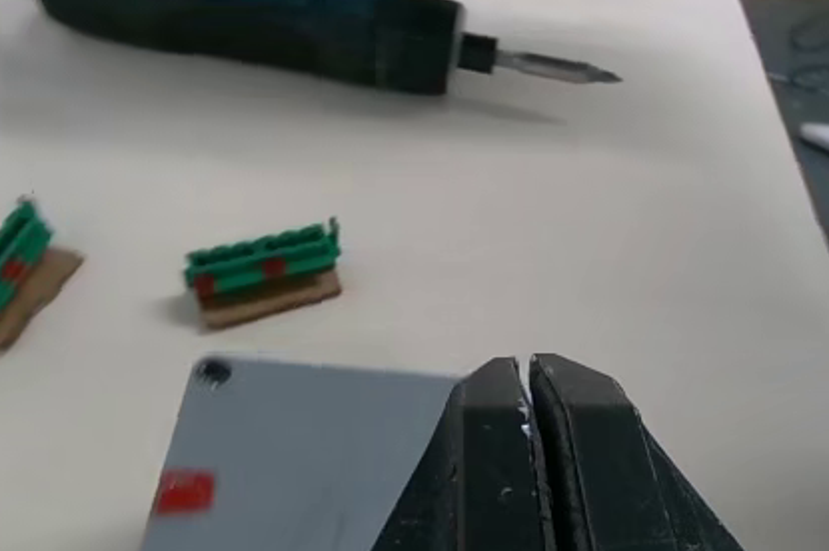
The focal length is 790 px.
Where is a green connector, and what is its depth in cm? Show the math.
Pixel: (224, 270)
Opposite edges: (184, 279), (336, 243)
Size in the image = √((336 - 184)² + (279 - 243)²) = 156 px
Physical size ≈ 4.5 cm
Depth = focal length × physical size / size in the image = 790 × 4.5 / 156 = 22.8 cm
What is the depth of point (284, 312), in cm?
24.8
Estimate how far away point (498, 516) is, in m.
0.064
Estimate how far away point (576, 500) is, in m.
0.066
